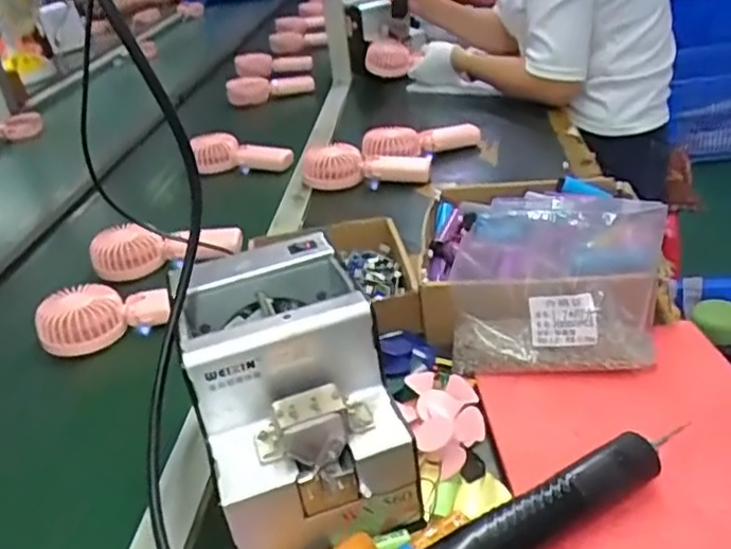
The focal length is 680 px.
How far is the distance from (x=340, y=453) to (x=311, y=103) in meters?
1.065

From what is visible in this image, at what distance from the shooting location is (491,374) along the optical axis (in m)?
0.559

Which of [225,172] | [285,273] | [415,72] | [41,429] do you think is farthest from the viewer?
[415,72]

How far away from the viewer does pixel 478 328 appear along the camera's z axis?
564mm

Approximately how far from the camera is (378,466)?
0.432 m

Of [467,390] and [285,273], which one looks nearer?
[285,273]

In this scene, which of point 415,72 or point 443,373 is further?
point 415,72

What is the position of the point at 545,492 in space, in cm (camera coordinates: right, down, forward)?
(10.8, 13.1, 41.3)

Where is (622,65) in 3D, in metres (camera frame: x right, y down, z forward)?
(0.392, -0.319, 1.044)

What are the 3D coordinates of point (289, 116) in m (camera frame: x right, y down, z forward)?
(-0.154, -0.322, 1.392)

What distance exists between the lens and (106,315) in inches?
27.55

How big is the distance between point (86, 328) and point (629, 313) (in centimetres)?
51.3

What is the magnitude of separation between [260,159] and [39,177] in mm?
624

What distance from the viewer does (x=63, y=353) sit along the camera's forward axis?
2.269ft

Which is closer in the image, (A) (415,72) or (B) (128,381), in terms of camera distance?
(B) (128,381)

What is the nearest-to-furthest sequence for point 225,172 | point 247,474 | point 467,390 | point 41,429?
point 247,474
point 467,390
point 41,429
point 225,172

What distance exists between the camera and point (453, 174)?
3.295 ft

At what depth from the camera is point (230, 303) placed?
500 millimetres

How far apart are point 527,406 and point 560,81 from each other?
69.3cm

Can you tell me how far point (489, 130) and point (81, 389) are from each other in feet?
2.398

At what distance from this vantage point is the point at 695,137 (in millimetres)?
1936

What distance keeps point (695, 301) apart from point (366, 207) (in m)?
0.463

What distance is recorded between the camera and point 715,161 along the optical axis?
6.587 ft
